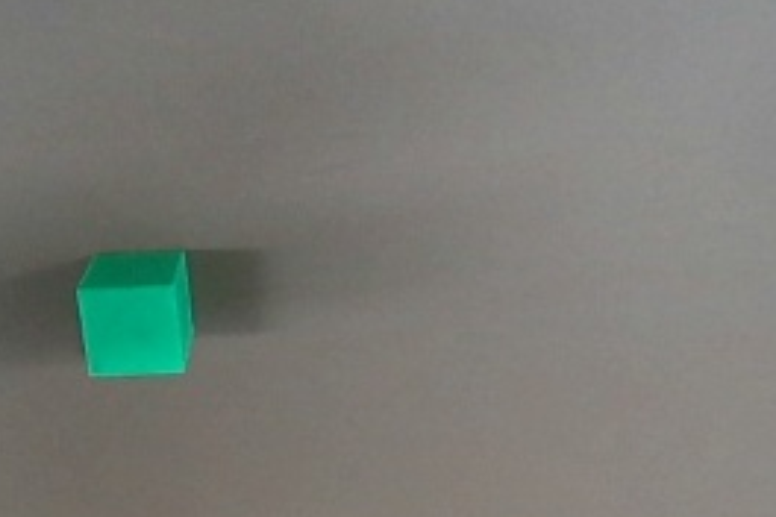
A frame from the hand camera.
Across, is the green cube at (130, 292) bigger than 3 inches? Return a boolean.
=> false
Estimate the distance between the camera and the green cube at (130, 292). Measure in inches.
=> 15.6
